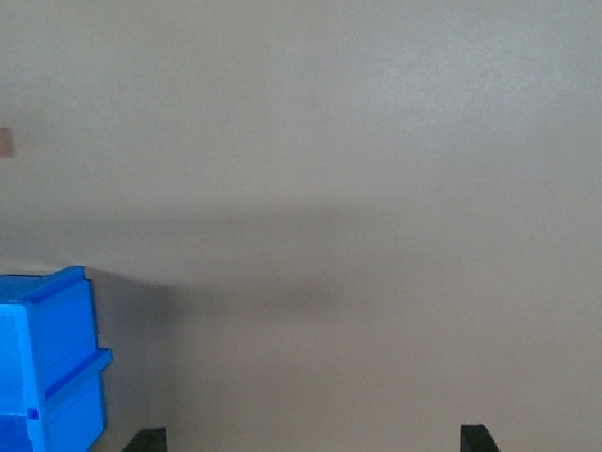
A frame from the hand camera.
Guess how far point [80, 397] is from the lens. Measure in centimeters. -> 64.0 cm.
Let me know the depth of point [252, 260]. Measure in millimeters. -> 635 mm.
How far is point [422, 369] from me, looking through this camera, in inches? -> 24.6 in.
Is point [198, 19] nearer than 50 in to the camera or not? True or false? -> True.
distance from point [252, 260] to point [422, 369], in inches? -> 10.3 in.
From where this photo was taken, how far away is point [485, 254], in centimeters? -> 58.4 cm.
